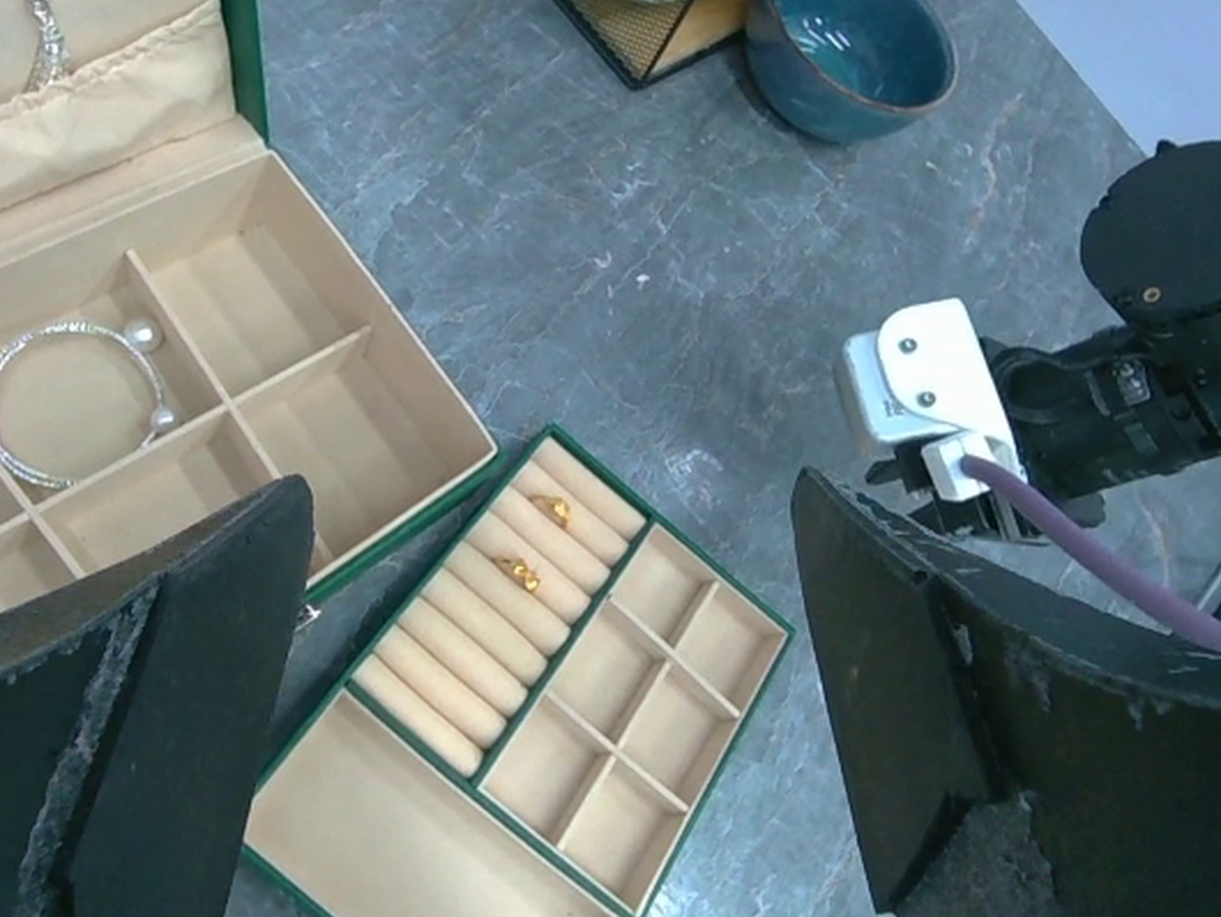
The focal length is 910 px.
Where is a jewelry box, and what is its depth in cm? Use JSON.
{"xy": [512, 759], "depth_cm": 37.6}
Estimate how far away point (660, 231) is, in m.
0.526
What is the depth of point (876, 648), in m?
0.110
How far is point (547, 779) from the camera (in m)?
0.379
